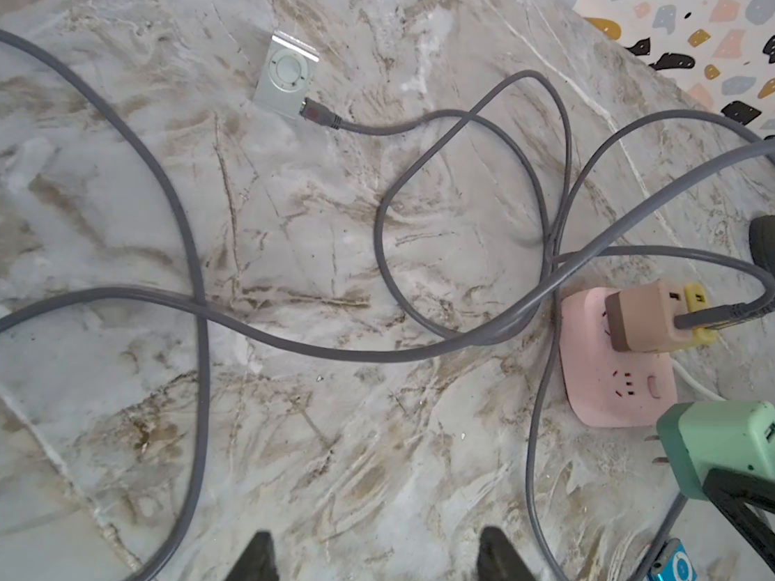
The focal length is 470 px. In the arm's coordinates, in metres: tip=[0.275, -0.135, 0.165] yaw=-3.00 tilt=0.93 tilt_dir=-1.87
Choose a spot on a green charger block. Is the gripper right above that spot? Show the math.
Green charger block: pixel (716, 435)
Where the gripper would land: (215, 504)
Offset right in the image ≈ 0.191 m
Offset up in the image ≈ 0.028 m
Image right, in the arm's axes = (cos(yaw), sin(yaw)) = (cos(-3.00), sin(-3.00)) = (-0.990, -0.141)
Image up, in the arm's axes = (-sin(yaw), cos(yaw)) = (0.141, -0.990)
Move = offset right · image right + offset up · image up = 0.191 · (-0.990, -0.141) + 0.028 · (0.141, -0.990) = (-0.185, -0.055) m
Goal = tip + move = (0.275, -0.135) + (-0.185, -0.055) = (0.090, -0.190) m
Length of the move = √((-0.185)² + (-0.055)²) = 0.193 m
Lined up (within 0.02 m)? 0.193 ≥ 0.02, so no
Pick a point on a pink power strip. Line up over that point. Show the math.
Pink power strip: pixel (618, 386)
Where the gripper would land: (215, 504)
Offset right in the image ≈ 0.266 m
Offset up in the image ≈ 0.066 m
Image right, in the arm's axes = (cos(yaw), sin(yaw)) = (cos(-3.00), sin(-3.00)) = (-0.990, -0.141)
Image up, in the arm's axes = (-sin(yaw), cos(yaw)) = (0.141, -0.990)
Move = offset right · image right + offset up · image up = 0.266 · (-0.990, -0.141) + 0.066 · (0.141, -0.990) = (-0.254, -0.103) m
Goal = tip + move = (0.275, -0.135) + (-0.254, -0.103) = (0.021, -0.238) m
Length of the move = √((-0.254)² + (-0.103)²) = 0.274 m
Lined up before moving (within 0.02 m)? 0.274 ≥ 0.02, so no
